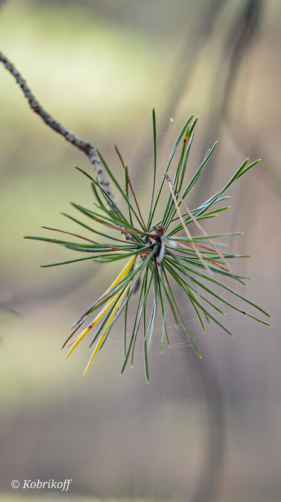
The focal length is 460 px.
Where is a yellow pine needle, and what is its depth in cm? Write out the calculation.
Pixel: (104, 309)
Opposite edges: (68, 358), (134, 256)
Span in the image = √((134 - 68)² + (358 - 256)²) = 121 px
Physical span ≈ 4.3 cm
Depth = focal length · physical span / span in the image = 460 · 4.3 / 121 = 16.3 cm
